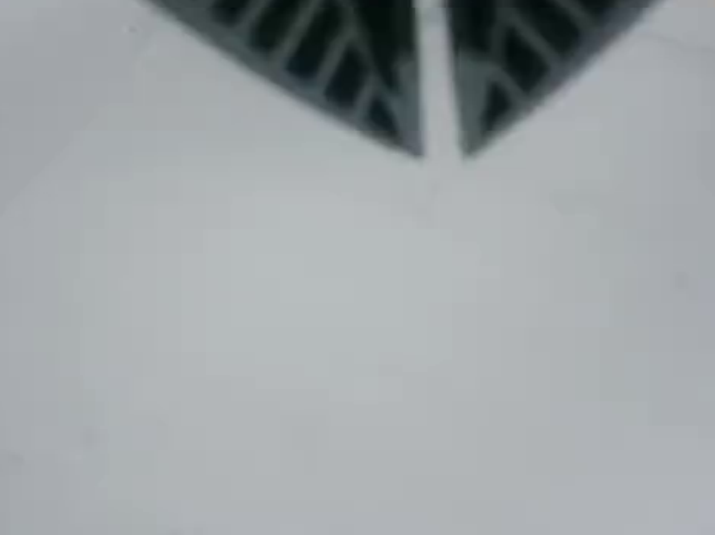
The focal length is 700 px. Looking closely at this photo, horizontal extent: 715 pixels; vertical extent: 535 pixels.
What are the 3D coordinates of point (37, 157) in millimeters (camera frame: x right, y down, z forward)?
(-93, -32, 196)

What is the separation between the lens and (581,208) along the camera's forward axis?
209 millimetres

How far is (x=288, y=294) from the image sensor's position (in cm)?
22.3

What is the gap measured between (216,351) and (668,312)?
145mm

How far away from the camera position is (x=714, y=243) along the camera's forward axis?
216 millimetres

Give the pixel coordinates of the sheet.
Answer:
(272,415)

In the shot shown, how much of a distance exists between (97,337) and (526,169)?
5.76 inches

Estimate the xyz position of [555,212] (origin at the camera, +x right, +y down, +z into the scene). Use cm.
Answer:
(5.7, -1.6, 21.0)

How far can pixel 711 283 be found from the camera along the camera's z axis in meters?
0.22

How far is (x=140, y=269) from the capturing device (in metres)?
0.22

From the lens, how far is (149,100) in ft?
0.62

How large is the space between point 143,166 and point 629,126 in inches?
5.35

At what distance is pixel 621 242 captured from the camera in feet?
0.71

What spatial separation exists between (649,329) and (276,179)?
12.7cm

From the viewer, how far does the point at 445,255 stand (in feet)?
0.71
